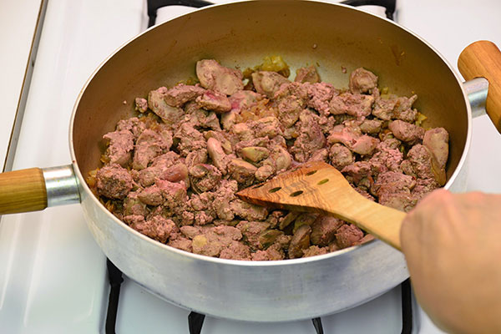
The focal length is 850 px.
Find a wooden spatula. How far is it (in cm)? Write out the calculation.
Location: (326, 199)
Edges: (238, 192), (400, 222)
Span in pixels = √((400 - 238)² + (222 - 192)²) = 165 px
Physical span ≈ 11.1 cm
Distance = focal length · physical span / span in pixels = 850 · 11.1 / 165 = 57.2 cm
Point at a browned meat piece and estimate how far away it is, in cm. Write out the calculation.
Location: (307, 137)
Edges: (303, 161), (312, 113)
Span in pixels = √((312 - 303)² + (161 - 113)²) = 49 px
Physical span ≈ 3.8 cm
Distance = focal length · physical span / span in pixels = 850 · 3.8 / 49 = 65.9 cm
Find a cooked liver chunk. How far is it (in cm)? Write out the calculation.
Location: (219, 77)
Edges: (196, 68), (243, 88)
Span in pixels = √((243 - 196)² + (88 - 68)²) = 51 px
Physical span ≈ 4.3 cm
Distance = focal length · physical span / span in pixels = 850 · 4.3 / 51 = 71.7 cm
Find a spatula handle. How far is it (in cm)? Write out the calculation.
Location: (376, 220)
Edges: (337, 207), (399, 231)
Span in pixels = √((399 - 337)² + (231 - 207)²) = 66 px
Physical span ≈ 3.9 cm
Distance = focal length · physical span / span in pixels = 850 · 3.9 / 66 = 50.2 cm
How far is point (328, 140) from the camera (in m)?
0.67
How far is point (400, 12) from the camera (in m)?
0.77
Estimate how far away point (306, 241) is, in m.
0.60
